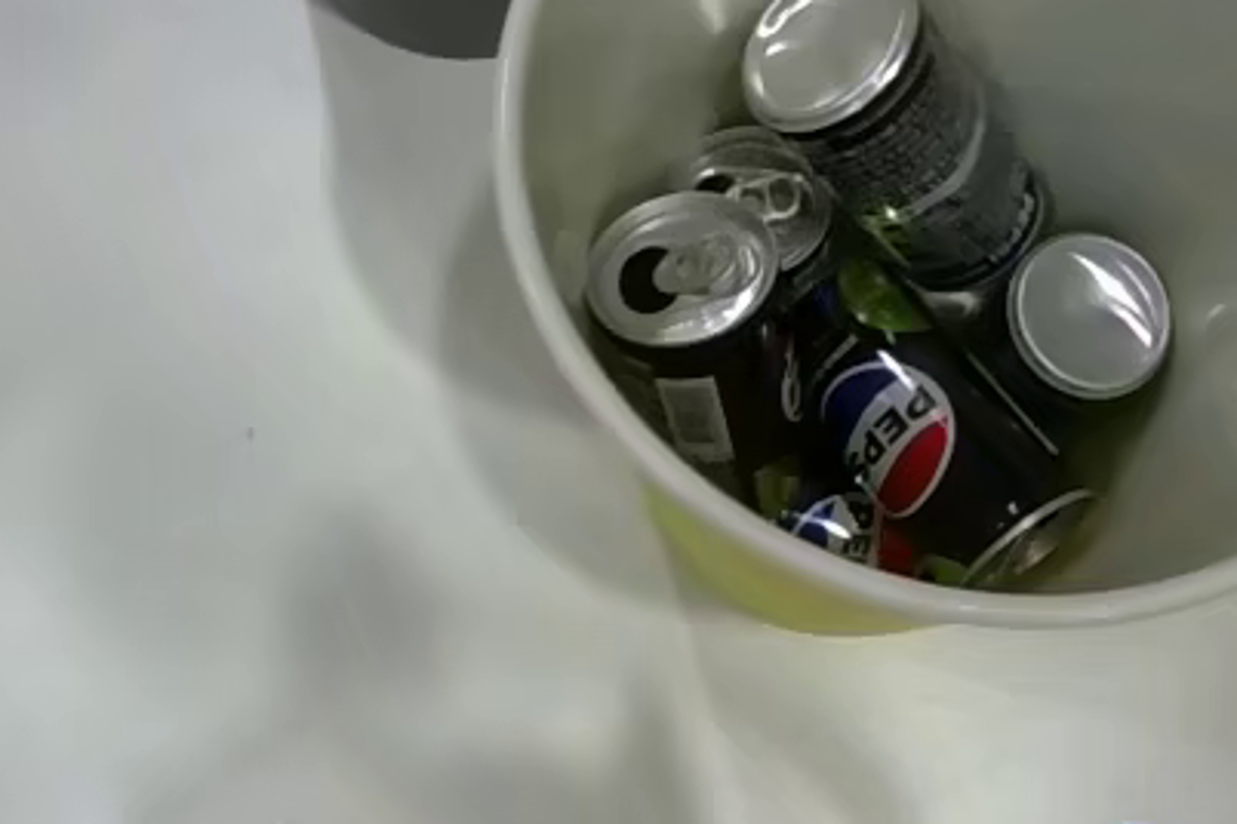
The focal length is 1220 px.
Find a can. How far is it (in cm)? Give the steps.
Pixel: (856, 72)
Edges: (835, 191), (967, 67)
Size in the image = √((967 − 835)² + (191 − 67)²) = 181 px
Physical size ≈ 4.8 cm
Depth = focal length × physical size / size in the image = 1220 × 4.8 / 181 = 32.4 cm
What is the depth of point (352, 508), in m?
0.458
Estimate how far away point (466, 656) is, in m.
0.447
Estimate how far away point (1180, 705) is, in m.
0.441
